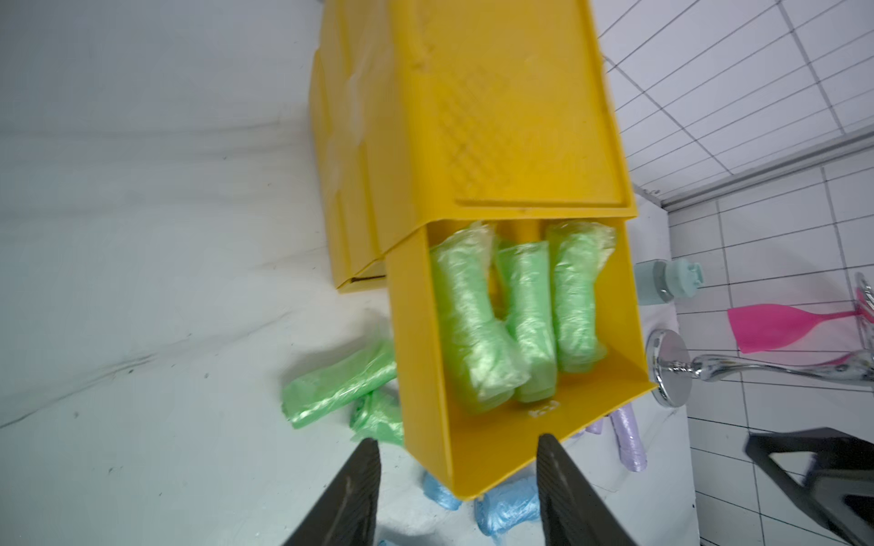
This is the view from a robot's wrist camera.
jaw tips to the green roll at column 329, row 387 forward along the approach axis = 14.2 centimeters
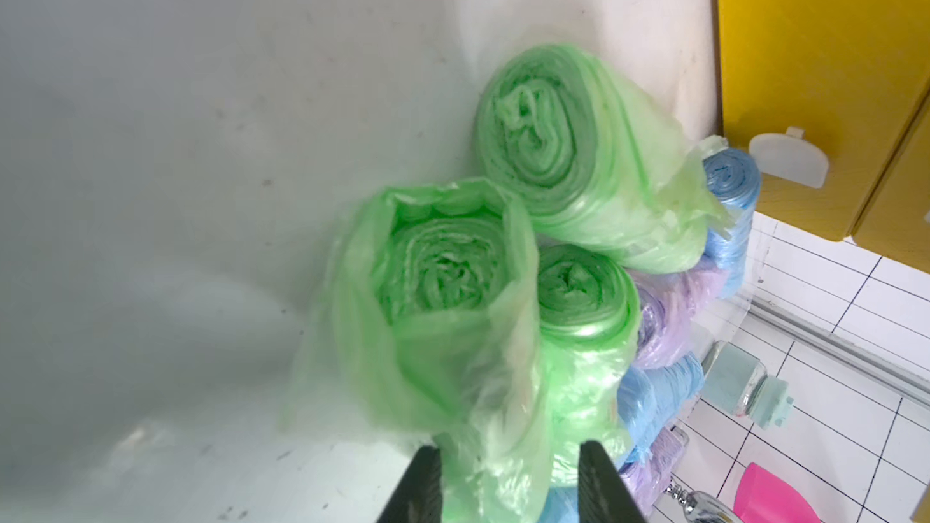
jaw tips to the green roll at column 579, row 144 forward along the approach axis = 2.4 centimeters
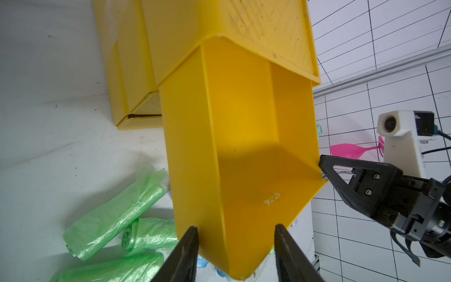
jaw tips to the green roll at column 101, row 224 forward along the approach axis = 5.5 centimeters
